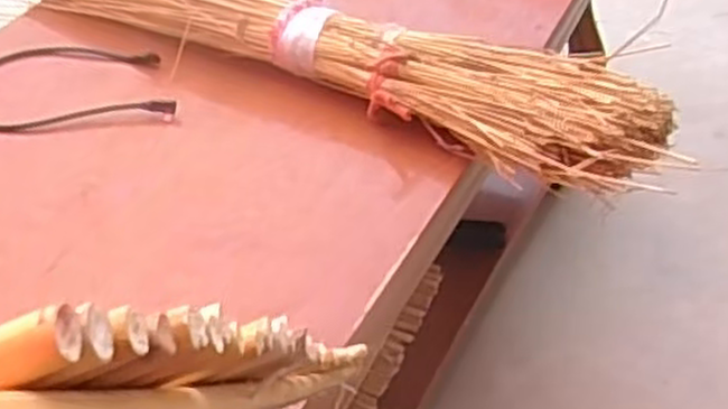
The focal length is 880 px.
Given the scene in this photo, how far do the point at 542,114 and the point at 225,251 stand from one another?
0.271 metres

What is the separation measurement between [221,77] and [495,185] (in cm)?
42.8

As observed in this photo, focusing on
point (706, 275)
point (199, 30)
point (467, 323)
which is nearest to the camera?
point (199, 30)

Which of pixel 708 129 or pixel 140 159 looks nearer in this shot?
pixel 140 159

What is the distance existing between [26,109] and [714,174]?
0.933m

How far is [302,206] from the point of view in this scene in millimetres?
725

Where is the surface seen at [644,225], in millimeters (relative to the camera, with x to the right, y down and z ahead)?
(395, 30, 1226)

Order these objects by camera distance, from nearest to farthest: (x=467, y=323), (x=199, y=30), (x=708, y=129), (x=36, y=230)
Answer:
1. (x=36, y=230)
2. (x=199, y=30)
3. (x=467, y=323)
4. (x=708, y=129)

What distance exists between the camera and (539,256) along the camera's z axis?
1.181m

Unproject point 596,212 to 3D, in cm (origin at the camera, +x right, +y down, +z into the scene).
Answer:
(33.7, 1.1, 126.2)

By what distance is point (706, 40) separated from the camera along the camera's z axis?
1.541 metres

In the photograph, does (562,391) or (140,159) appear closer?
(140,159)

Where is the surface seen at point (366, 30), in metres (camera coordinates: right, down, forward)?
(0.003, -0.160, 0.807)

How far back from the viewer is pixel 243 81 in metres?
0.889

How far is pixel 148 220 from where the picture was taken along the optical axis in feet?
2.431

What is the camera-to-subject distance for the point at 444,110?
0.724 meters

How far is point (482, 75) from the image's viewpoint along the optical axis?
0.727m

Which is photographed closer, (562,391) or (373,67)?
(373,67)

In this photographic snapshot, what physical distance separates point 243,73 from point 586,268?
539mm

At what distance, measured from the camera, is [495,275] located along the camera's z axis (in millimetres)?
1052

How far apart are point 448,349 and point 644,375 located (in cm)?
24.1

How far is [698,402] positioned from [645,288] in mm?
184

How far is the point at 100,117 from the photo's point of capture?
0.862 m
